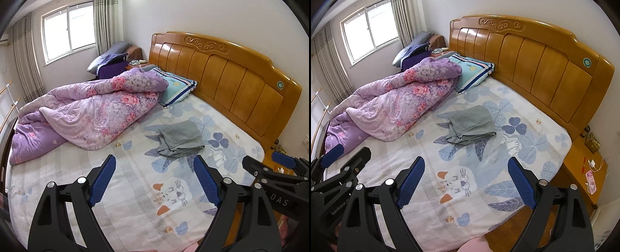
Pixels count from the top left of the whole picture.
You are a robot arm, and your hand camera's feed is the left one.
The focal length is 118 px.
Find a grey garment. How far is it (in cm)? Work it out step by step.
Pixel: (180, 138)
Edge pixels: (160, 143), (201, 135)
Size in pixels = √((201 − 160)² + (143 − 135)²) = 42 px
Actual size ≈ 24.5 cm
Depth = focal length × actual size / size in pixels = 118 × 24.5 / 42 = 68.8 cm
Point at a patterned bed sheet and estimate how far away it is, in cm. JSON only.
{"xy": [135, 193], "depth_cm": 46.5}
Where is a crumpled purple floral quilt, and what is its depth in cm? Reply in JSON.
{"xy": [86, 116], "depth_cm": 68.2}
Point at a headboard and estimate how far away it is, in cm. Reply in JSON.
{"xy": [231, 81], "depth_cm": 69.3}
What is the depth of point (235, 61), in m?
0.622
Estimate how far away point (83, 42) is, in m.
1.918
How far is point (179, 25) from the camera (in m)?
0.962
